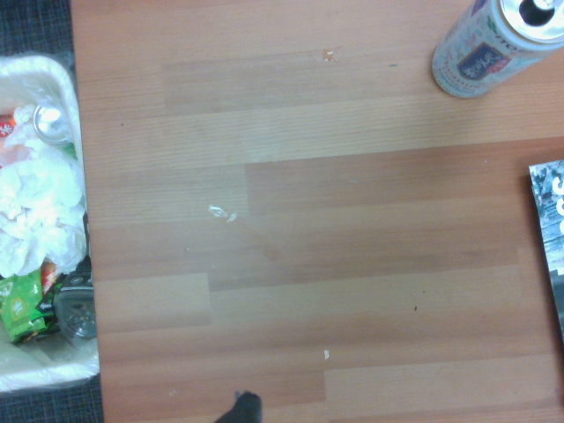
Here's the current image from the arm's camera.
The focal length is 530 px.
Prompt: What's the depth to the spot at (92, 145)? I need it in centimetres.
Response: ~43.6 centimetres

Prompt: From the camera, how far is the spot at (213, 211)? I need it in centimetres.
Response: ~43.3 centimetres

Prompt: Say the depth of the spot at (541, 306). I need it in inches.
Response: ~16.9 inches

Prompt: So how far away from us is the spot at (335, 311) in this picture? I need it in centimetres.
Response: ~43.0 centimetres

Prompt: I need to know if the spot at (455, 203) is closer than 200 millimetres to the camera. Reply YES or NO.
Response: NO

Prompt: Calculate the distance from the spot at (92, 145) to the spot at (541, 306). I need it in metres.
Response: ~0.382 metres

